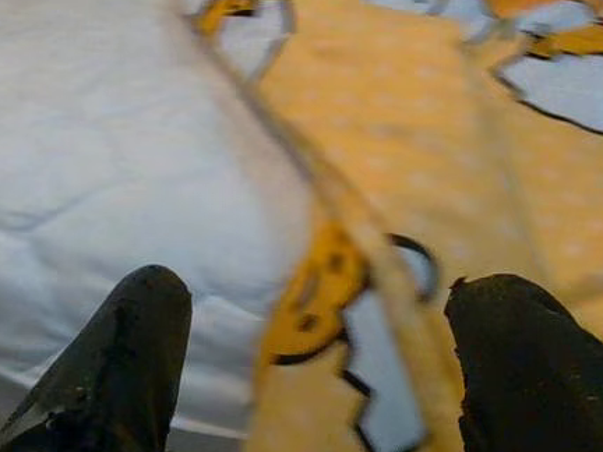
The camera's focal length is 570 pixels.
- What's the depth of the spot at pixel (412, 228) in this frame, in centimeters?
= 30.6
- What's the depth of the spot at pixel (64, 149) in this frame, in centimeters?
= 46.5
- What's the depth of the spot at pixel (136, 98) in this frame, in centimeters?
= 51.9
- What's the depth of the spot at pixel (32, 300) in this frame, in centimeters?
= 41.9
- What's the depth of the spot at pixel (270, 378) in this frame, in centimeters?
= 32.2
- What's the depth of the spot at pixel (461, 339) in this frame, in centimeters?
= 9.9
